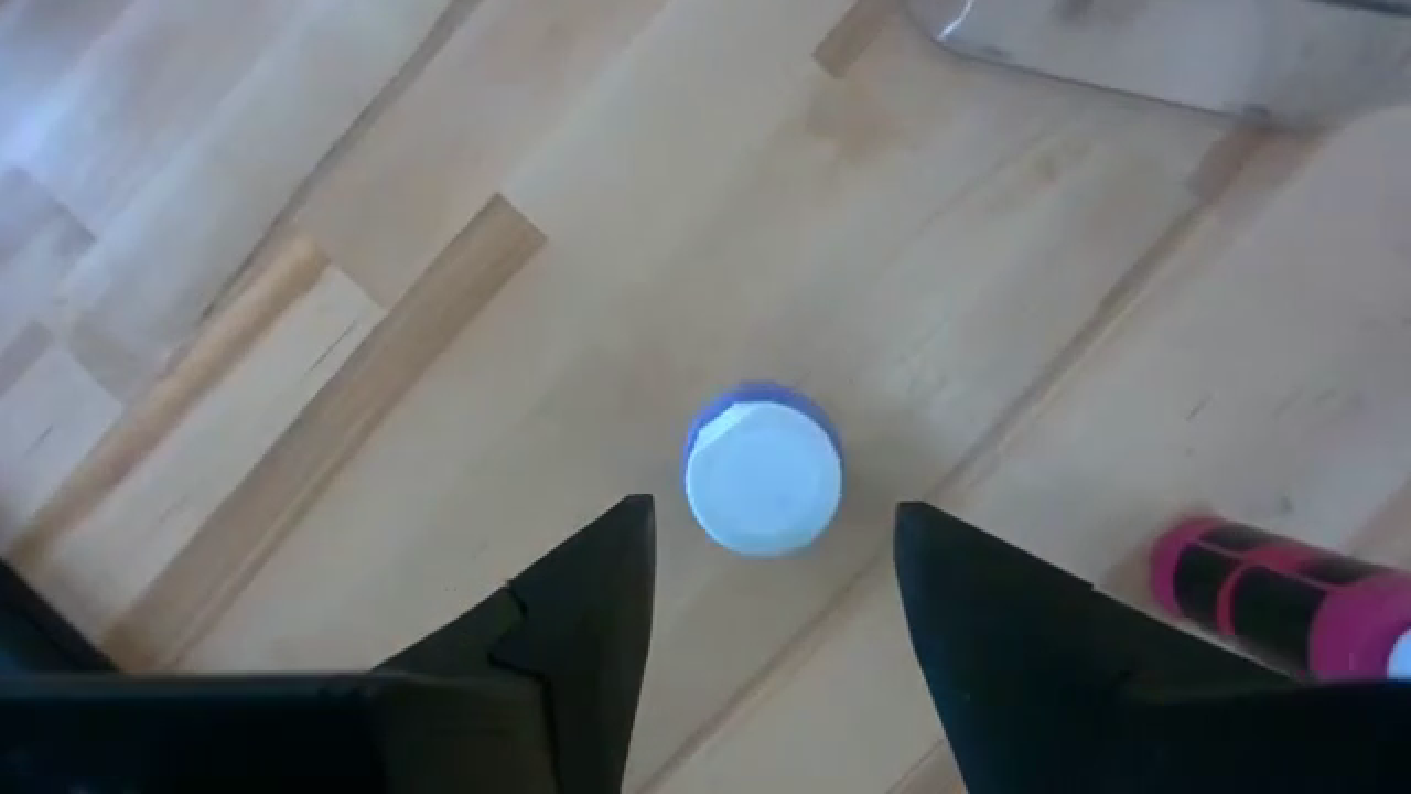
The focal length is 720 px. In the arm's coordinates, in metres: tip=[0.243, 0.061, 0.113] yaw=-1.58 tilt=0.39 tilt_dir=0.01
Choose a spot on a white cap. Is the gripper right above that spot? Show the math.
White cap: pixel (761, 459)
Where the gripper would land: (770, 517)
Error right in the picture ~ -0.001 m
Error up in the picture ~ 0.010 m
Picture right, in the arm's axes = (cos(yaw), sin(yaw)) = (cos(-1.58), sin(-1.58)) = (-0.009, -1.000)
Picture up, in the arm's axes = (-sin(yaw), cos(yaw)) = (1.000, -0.009)
Move = error right * picture right + error up * picture up = -0.001 * (-0.009, -1.000) + 0.010 * (1.000, -0.009) = (0.010, 0.001) m
New position = tip + move = (0.243, 0.061) + (0.010, 0.001) = (0.253, 0.062) m
Distance to move = sqrt(0.010**2 + 0.001**2) = 0.010 m
Lined up (within 0.02 m)? 0.010 < 0.02, so yes
